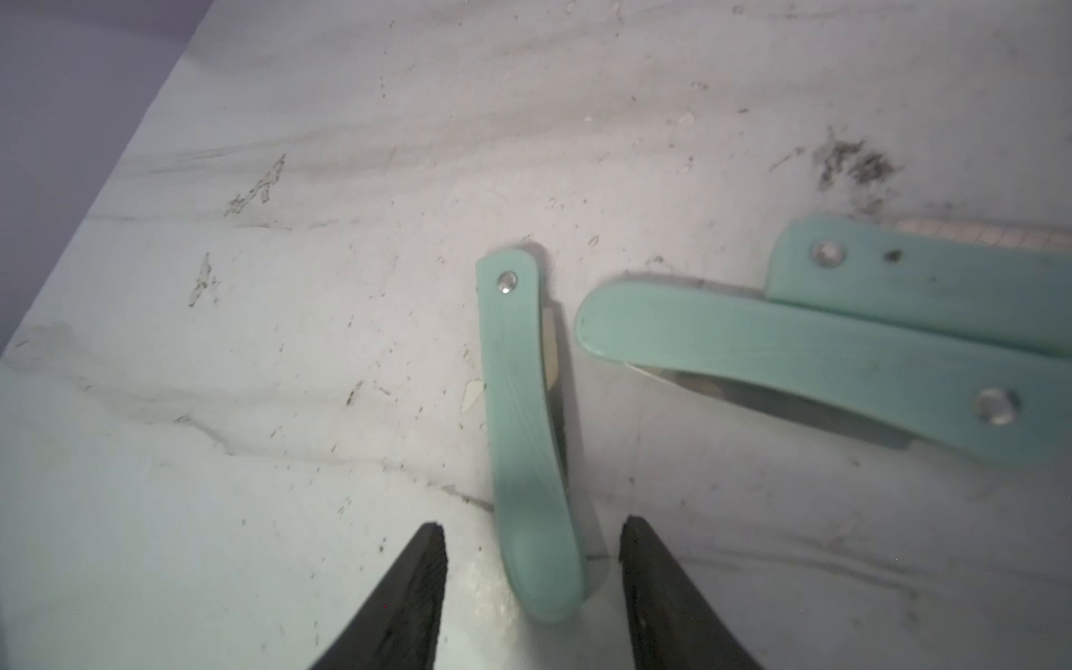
How wide must the gripper open to fit around the mint green fruit knife seen at (534, 522) in centimetres?

1.9 centimetres

At what distance from the camera does the mint green fruit knife seen at (534, 522) appear?
a) 6.5 centimetres
b) 4.3 centimetres
c) 14.7 centimetres
d) 9.8 centimetres

d

